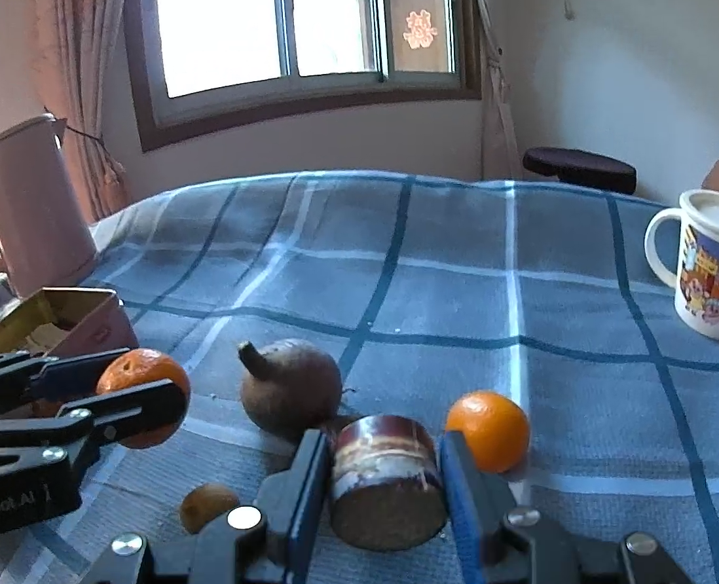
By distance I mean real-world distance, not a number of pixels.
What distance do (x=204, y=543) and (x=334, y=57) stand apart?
6.107ft

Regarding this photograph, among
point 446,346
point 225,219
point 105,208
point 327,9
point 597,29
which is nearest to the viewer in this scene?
point 446,346

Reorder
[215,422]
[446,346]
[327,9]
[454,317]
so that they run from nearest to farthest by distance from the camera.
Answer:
[215,422] → [446,346] → [454,317] → [327,9]

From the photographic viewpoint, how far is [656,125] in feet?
5.42

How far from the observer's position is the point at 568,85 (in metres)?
1.96

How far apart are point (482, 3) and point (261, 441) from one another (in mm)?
2458

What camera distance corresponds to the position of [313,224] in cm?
39.9

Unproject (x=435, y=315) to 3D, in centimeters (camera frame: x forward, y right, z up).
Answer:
(28.0, 5.4, -1.6)

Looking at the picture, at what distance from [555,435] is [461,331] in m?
0.10

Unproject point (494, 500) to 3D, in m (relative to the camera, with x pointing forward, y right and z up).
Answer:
(0.079, 0.031, -0.047)

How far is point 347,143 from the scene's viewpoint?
1.63 m

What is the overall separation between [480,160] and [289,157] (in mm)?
1387

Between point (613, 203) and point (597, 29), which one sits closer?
point (613, 203)

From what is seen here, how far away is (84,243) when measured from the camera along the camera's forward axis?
44.3 centimetres

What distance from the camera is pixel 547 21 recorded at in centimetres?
184.7

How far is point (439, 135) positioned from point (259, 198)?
71.79 inches

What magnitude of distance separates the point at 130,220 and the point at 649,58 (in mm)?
2472

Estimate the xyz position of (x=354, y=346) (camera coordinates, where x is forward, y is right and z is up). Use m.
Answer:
(0.259, -0.003, -0.035)

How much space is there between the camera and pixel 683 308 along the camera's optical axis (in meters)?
0.24

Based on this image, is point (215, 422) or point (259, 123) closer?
point (215, 422)

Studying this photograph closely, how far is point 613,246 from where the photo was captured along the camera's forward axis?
311 millimetres

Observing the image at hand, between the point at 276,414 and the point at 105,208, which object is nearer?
the point at 276,414

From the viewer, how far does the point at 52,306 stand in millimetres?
311
